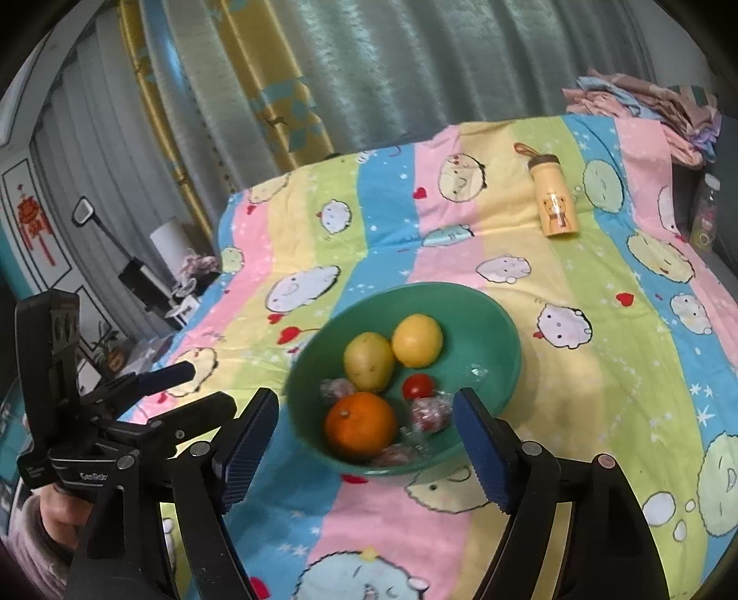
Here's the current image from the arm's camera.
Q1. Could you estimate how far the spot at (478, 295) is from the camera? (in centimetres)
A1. Depth: 25.0 centimetres.

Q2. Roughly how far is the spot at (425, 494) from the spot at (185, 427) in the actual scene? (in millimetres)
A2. It's about 185 millimetres.

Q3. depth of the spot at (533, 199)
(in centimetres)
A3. The spot at (533, 199) sits about 42.6 centimetres away.

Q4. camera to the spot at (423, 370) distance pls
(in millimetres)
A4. 299 millimetres, roughly.

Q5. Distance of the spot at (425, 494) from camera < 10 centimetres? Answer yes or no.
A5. No

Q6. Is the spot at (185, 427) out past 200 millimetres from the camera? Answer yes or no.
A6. No

